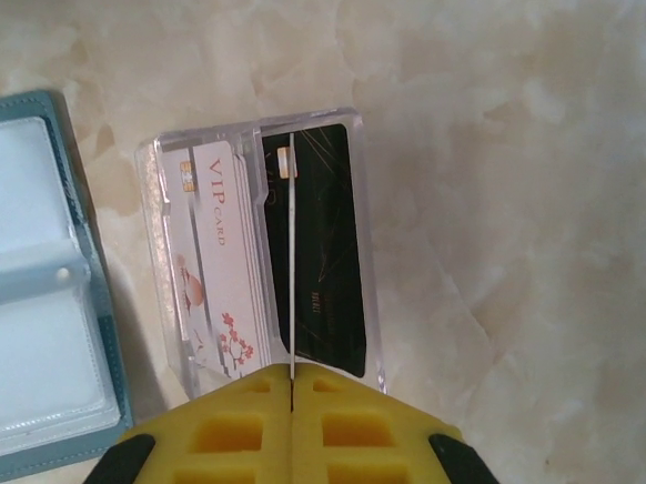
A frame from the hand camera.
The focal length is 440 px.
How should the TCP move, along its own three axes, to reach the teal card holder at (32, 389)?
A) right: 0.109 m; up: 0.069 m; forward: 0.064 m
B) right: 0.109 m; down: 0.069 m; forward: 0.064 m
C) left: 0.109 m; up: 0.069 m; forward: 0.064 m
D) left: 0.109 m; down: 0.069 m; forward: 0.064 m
D)
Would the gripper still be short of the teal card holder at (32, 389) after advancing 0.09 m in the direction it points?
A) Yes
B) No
B)
